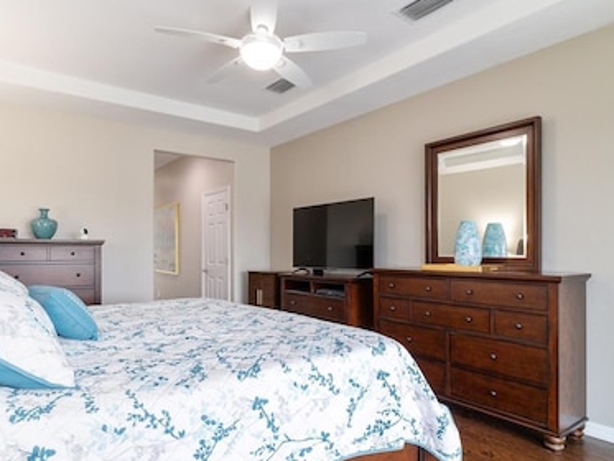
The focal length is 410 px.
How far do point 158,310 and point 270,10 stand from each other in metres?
1.91

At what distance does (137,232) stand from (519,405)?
390 cm

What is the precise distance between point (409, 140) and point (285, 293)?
2045 millimetres

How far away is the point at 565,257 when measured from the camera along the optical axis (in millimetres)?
2971

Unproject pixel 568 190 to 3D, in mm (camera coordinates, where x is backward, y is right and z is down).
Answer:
(-2988, 1765, -261)

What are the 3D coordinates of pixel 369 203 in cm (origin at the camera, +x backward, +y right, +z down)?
(-415, 59, -25)

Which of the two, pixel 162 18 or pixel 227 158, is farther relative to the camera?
pixel 227 158

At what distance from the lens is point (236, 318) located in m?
2.31

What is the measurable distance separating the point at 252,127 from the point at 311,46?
96.7 inches

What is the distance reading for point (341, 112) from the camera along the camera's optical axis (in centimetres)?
448

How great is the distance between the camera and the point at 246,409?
1.27 m

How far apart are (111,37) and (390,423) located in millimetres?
3197

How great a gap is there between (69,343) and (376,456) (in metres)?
1.38

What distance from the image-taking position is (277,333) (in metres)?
1.93

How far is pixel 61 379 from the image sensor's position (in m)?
1.10

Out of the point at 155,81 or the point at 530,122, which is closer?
the point at 530,122

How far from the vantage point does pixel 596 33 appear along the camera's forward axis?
2918mm

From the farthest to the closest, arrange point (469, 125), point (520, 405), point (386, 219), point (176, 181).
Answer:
point (176, 181) → point (386, 219) → point (469, 125) → point (520, 405)

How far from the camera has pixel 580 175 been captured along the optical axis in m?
2.94

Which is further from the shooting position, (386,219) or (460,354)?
(386,219)

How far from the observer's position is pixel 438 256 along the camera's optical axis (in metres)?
3.66

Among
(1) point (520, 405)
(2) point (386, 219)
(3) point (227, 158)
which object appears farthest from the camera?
(3) point (227, 158)

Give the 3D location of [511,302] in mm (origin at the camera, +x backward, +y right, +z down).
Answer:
(-2721, 1284, 468)
